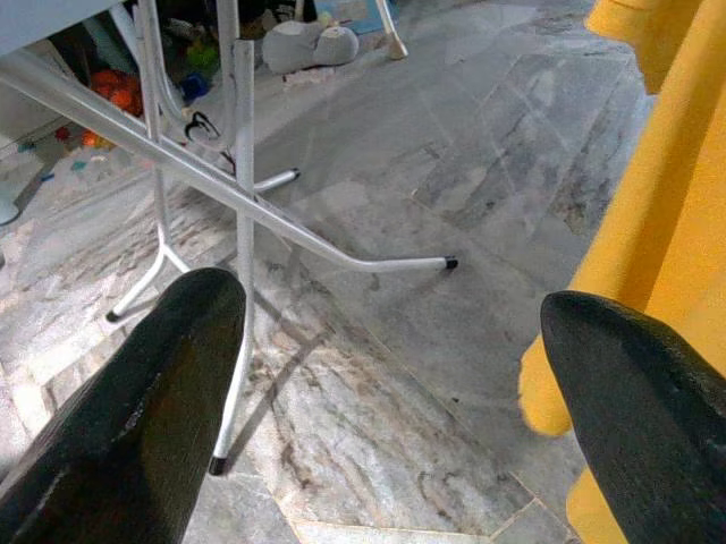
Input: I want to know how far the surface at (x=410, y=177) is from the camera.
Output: 117.7 cm.
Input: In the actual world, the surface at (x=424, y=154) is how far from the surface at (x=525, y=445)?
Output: 77.8 cm.
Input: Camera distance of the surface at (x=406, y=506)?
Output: 70.6 cm.
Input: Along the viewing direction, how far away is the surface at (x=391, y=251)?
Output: 103.1 cm.
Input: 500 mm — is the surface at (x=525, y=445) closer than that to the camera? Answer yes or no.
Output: No.
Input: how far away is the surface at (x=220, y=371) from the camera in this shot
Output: 8.7 cm.
